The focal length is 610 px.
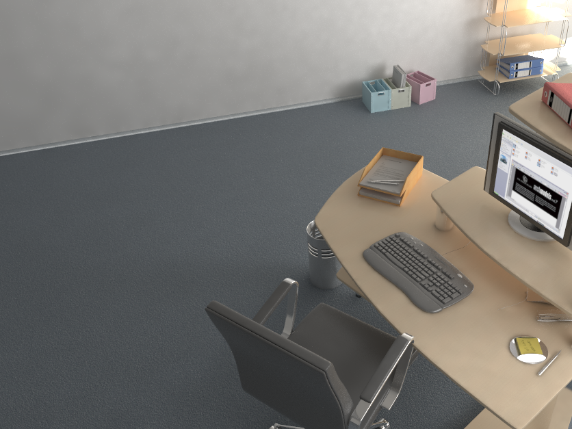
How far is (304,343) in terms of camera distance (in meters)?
2.54

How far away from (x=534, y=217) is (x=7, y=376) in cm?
270

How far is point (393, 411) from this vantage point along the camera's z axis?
2.86 metres

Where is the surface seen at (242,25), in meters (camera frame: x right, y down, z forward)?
(-0.36, -1.55, 4.95)

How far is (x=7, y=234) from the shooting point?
424cm

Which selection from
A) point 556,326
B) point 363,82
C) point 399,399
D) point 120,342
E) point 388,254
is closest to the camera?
point 556,326

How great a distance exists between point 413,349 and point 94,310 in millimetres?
1968

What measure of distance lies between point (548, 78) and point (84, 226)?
14.1 ft

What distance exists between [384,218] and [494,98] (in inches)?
119

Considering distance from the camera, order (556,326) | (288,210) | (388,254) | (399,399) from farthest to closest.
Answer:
(288,210) → (399,399) → (388,254) → (556,326)

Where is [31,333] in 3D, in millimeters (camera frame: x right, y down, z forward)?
(-1425, 667, 3456)

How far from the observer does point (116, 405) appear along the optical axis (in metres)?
3.02

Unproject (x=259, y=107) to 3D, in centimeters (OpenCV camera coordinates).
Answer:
(-24, -96, 541)

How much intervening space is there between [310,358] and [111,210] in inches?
115

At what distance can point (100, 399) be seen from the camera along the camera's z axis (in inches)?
120

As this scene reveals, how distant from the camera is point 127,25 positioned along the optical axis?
4771mm

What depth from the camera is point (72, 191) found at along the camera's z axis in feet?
15.2

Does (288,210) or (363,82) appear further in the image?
(363,82)

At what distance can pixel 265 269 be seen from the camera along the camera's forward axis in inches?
147

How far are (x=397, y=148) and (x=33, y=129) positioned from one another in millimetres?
3019

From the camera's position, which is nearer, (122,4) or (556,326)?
(556,326)

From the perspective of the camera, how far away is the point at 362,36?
5.22 m

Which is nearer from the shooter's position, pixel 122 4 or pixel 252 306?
pixel 252 306
